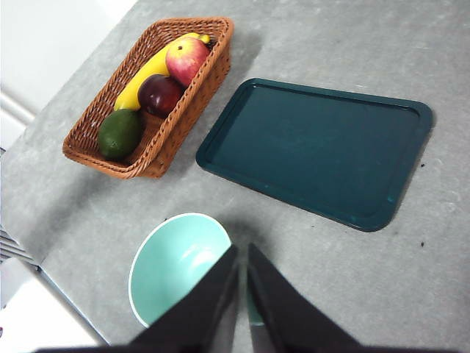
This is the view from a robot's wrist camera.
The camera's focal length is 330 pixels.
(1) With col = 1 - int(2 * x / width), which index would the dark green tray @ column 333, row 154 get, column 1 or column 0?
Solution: Column 0
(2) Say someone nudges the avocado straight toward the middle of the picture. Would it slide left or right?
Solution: Right
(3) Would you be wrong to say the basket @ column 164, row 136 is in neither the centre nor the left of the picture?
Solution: Yes
